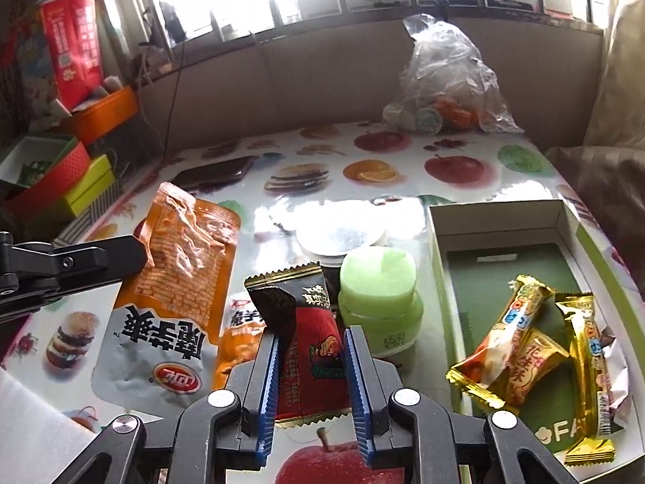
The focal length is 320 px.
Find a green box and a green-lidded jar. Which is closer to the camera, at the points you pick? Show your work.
Green box: at (447, 221), depth: about 27.9 cm
Green-lidded jar: at (379, 294), depth: about 18.1 cm
Depths: 18.1 < 27.9
Closer: green-lidded jar
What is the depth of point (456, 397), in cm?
16.6
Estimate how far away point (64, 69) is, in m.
0.479
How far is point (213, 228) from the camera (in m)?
0.171
